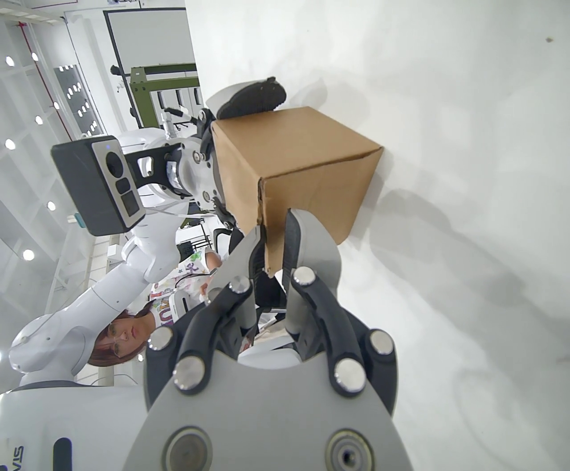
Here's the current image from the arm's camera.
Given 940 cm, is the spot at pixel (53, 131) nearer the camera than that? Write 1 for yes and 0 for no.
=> 1
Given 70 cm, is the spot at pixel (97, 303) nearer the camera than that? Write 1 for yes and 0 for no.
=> 1
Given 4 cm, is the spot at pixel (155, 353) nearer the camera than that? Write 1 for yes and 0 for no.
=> 0
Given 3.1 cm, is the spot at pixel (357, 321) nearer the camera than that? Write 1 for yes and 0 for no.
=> 0
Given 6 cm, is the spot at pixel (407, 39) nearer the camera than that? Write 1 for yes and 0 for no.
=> 0
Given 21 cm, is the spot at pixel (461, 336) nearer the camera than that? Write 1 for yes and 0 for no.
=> 1
